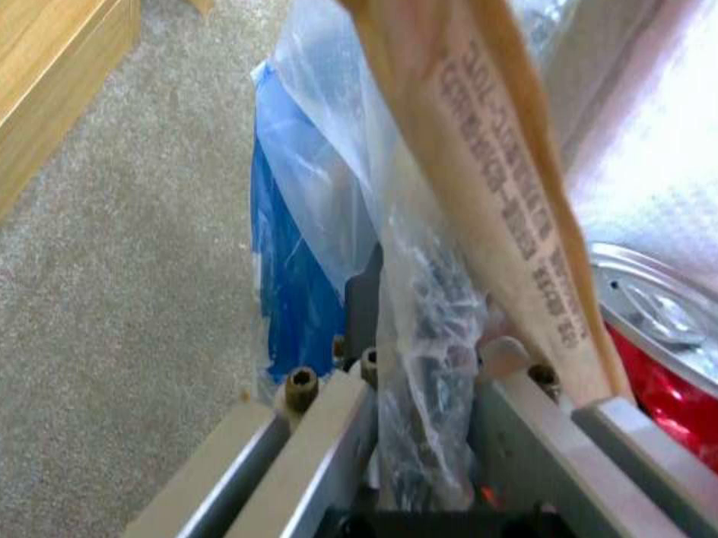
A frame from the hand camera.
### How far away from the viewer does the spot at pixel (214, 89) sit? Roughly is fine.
I'd estimate 0.49 metres.

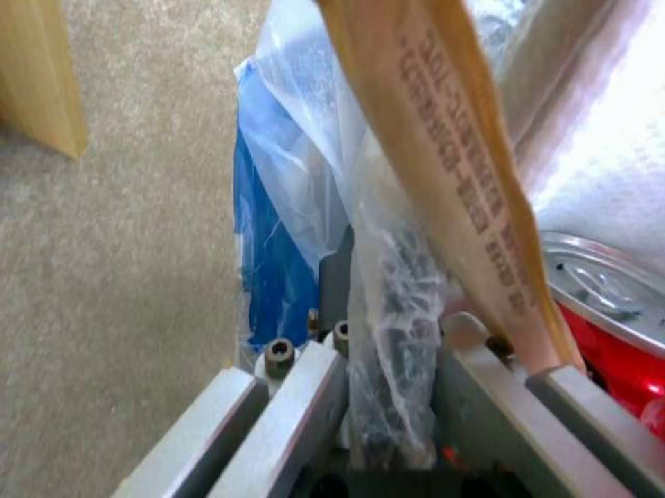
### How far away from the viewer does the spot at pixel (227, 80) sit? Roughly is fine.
I'd estimate 0.54 metres.

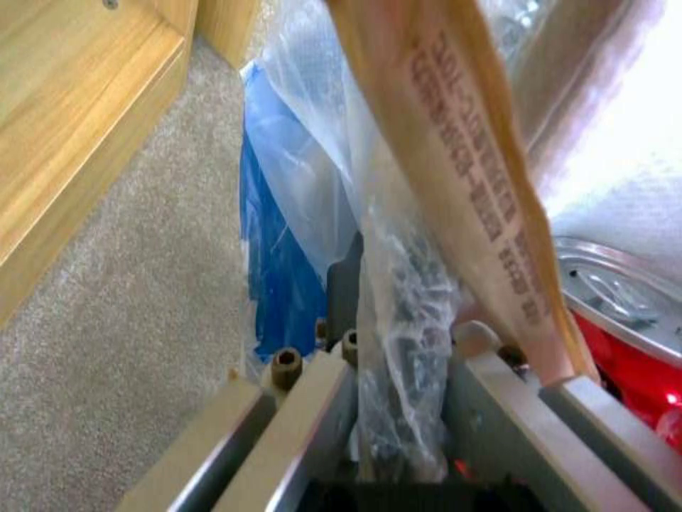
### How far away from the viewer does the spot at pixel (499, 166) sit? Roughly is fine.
I'd estimate 0.07 metres.

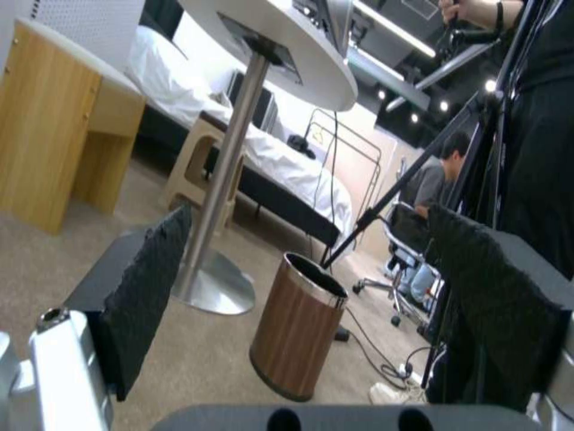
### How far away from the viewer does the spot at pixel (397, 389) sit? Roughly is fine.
I'd estimate 1.23 metres.

